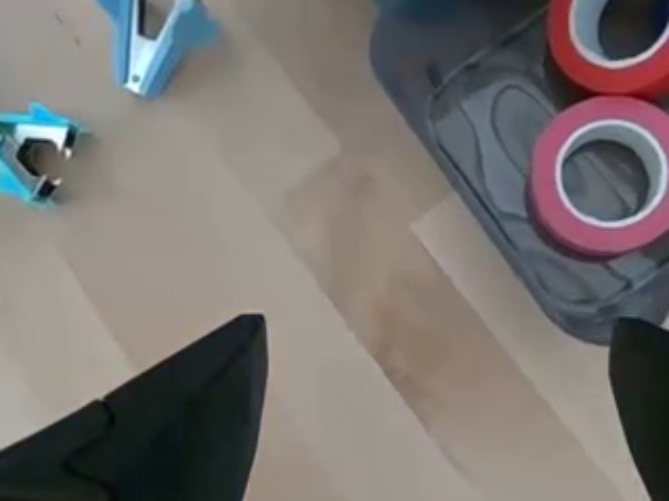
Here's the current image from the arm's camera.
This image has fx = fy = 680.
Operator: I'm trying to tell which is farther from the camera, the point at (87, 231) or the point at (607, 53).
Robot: The point at (87, 231)
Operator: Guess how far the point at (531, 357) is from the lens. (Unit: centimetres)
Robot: About 28.5 centimetres
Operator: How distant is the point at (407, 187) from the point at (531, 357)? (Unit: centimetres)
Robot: About 9.1 centimetres
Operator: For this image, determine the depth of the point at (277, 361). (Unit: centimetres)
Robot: About 31.1 centimetres
